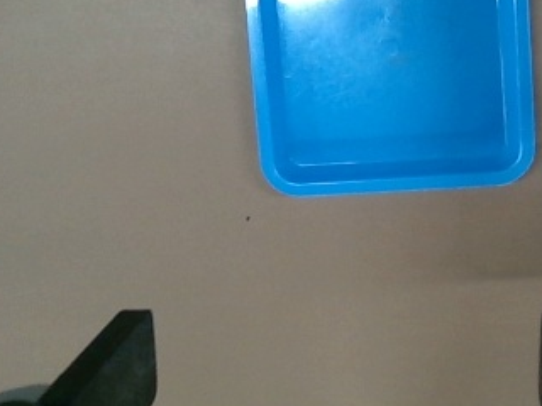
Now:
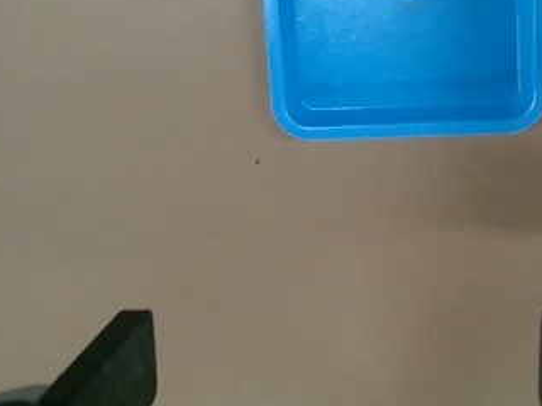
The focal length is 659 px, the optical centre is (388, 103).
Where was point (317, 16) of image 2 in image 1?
[304, 73]
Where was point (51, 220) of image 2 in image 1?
[40, 281]
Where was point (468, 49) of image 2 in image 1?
[454, 103]
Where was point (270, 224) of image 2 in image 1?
[260, 281]
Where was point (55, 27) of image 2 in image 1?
[46, 89]
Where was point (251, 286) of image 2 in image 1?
[242, 345]
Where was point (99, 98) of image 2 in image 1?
[89, 158]
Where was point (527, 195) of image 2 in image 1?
[518, 247]
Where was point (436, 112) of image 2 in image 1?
[423, 166]
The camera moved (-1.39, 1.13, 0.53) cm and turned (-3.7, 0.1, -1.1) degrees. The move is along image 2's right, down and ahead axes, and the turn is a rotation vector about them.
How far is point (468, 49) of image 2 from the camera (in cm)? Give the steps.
In image 1: (454, 103)
Lens distortion: small
Without the rotation = (454, 103) rotated by (3.7, -0.1, 1.1) degrees = (453, 62)
Parallax in x = 453 − 468 = -15 px
Pixels from centre = 453 − 388 = 65 px
Depth = (focal length × move right − pixels from centre × move ahead) / parallax = (659 × (-1.39) − 65 × 0.53) / (-15) = (-916.01 − 34.45) / (-15) = -950.46 / (-15) = 63.4 cm
